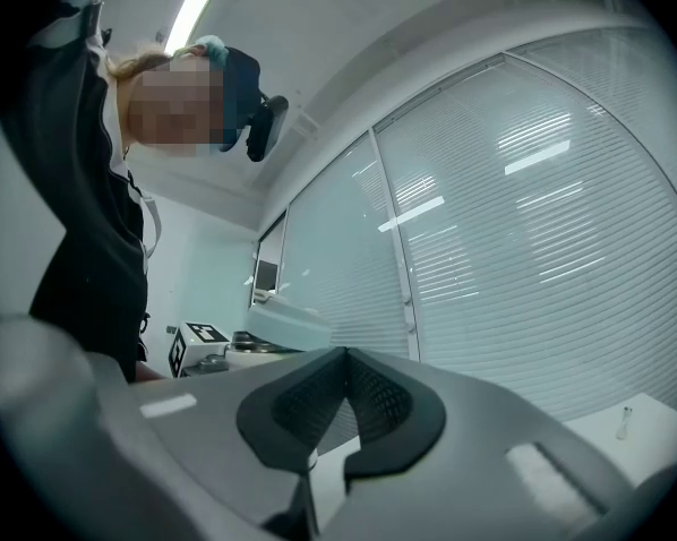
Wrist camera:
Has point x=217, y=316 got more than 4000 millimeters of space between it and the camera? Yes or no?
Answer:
no
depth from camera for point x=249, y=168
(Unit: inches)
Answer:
~88.2 inches
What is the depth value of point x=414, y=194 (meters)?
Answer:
~0.661 meters
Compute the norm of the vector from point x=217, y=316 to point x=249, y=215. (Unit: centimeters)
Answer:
~149.8 centimeters
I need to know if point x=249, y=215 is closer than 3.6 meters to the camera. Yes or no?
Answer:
yes
